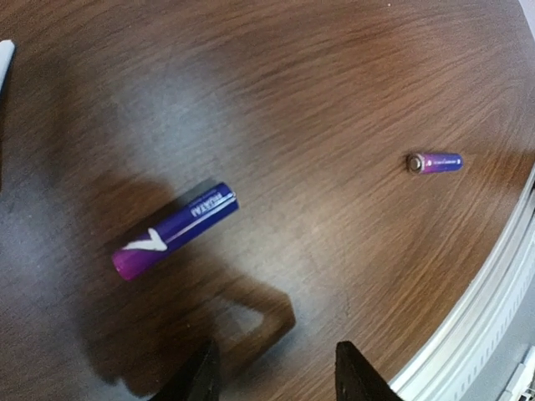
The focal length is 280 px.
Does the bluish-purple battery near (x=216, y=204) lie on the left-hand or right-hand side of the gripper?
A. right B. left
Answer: B
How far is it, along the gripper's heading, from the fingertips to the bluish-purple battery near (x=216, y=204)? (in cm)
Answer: 1.4 centimetres
